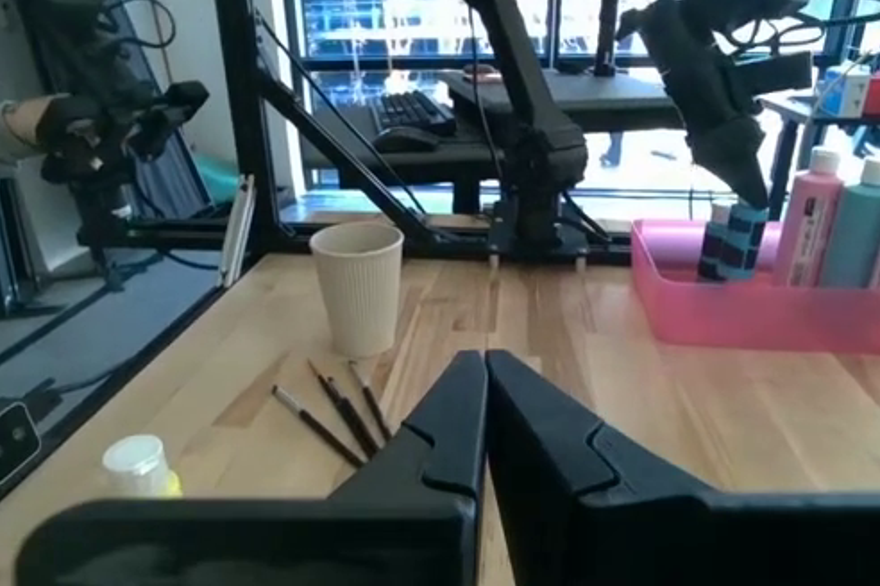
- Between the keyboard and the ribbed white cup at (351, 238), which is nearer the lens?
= ribbed white cup
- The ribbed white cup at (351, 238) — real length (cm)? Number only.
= 12.3
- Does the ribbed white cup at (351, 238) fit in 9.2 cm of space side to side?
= Yes
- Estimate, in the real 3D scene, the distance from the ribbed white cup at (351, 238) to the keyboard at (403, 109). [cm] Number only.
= 77.5
